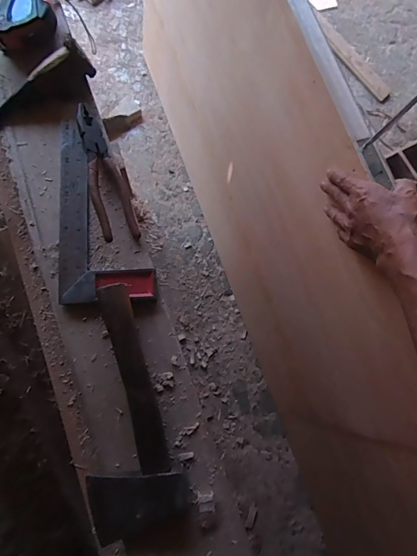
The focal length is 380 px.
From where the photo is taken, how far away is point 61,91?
0.533 metres

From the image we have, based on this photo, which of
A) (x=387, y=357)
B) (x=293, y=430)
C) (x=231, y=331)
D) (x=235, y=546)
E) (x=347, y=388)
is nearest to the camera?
(x=235, y=546)

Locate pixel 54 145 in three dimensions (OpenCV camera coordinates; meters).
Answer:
(-0.211, -0.182, 0.517)

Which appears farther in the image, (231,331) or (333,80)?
(231,331)

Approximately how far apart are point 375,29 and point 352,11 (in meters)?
0.109

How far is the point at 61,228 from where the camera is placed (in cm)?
49.7

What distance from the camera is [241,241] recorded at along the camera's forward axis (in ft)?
3.251

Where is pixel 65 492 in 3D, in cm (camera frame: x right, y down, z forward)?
(-30.4, 45.6, 80.2)

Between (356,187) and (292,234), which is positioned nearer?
(356,187)

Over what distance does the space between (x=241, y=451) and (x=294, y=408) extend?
22.4cm

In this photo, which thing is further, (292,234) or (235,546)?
(292,234)

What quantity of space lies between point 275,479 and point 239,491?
0.350ft

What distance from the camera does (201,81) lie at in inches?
35.08

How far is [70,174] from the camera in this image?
51.2cm

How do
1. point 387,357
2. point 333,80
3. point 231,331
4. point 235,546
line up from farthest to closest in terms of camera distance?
1. point 231,331
2. point 387,357
3. point 333,80
4. point 235,546

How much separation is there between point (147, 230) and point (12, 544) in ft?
2.837

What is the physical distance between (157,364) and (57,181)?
28.0cm

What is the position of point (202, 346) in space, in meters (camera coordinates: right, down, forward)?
(-0.019, 0.211, 1.161)

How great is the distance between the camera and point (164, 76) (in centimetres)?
115.6

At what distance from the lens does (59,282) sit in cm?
48.4

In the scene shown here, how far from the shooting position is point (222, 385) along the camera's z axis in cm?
113.8

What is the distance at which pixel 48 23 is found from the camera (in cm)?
51.3

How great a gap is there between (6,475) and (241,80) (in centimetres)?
89.5
